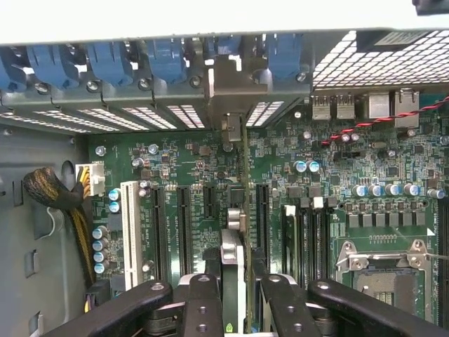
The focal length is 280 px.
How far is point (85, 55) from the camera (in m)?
0.105
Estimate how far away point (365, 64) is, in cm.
13.9
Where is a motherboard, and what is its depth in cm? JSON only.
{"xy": [344, 210], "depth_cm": 21.7}
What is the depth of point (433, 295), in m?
0.219
